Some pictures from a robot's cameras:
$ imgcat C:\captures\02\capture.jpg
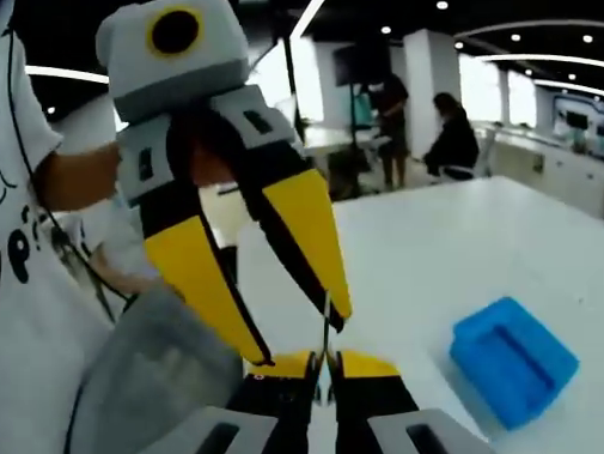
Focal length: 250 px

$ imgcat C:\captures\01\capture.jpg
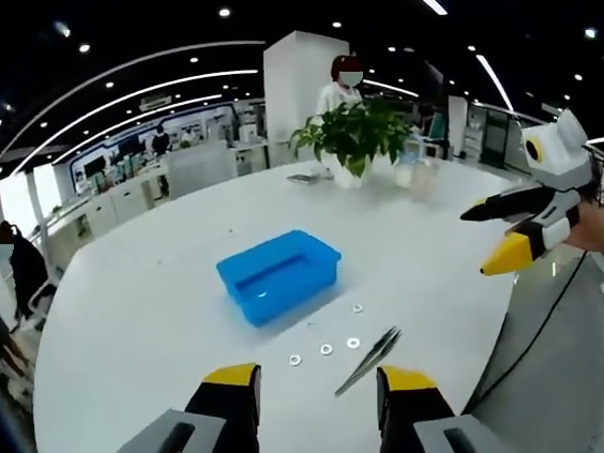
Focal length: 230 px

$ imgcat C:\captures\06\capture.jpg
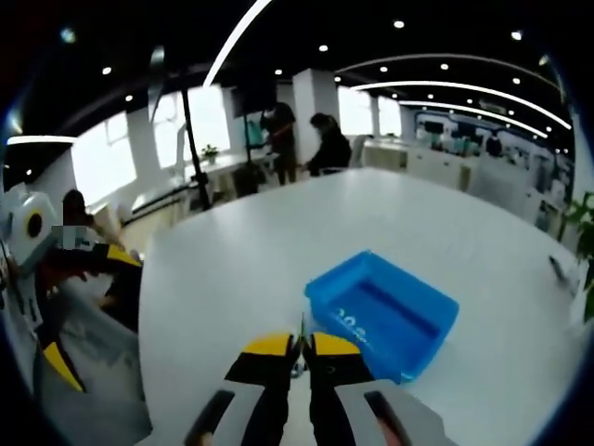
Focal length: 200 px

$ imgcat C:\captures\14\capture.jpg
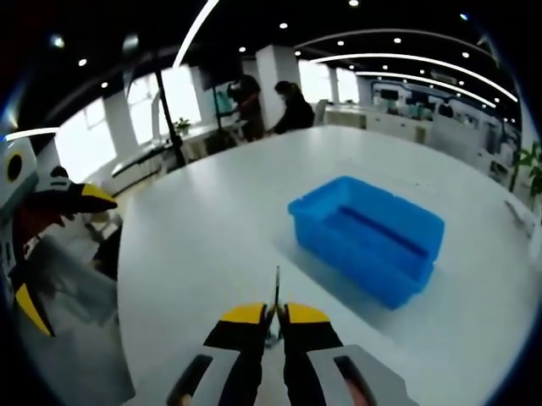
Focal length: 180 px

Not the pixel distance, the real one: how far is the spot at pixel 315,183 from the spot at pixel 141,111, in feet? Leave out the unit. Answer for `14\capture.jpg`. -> 13.0
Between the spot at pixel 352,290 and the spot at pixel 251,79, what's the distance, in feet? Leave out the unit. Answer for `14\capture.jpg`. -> 8.6
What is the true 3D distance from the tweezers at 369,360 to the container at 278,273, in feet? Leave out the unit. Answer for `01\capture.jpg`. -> 0.7
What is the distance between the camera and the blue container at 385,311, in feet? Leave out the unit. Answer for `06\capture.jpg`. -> 0.8
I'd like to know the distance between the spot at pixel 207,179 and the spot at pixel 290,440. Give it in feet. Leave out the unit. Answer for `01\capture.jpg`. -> 6.0
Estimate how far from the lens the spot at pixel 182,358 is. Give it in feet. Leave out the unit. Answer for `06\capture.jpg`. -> 0.7
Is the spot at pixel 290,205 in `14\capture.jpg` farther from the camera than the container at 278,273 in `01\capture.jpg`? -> No.
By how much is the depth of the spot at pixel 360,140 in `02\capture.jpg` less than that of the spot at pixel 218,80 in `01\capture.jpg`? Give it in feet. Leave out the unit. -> 6.9
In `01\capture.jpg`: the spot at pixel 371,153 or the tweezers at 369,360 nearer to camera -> tweezers at 369,360
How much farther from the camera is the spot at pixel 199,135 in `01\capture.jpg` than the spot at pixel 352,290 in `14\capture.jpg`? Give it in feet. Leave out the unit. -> 14.2
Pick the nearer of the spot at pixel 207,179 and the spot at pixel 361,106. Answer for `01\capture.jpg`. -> spot at pixel 361,106
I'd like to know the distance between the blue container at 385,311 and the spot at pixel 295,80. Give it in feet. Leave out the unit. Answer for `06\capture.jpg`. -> 14.1
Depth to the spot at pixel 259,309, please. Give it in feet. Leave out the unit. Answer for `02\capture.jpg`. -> 1.4
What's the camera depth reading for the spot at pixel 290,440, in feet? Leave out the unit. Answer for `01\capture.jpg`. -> 0.5
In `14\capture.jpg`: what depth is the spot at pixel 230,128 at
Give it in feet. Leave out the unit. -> 6.1
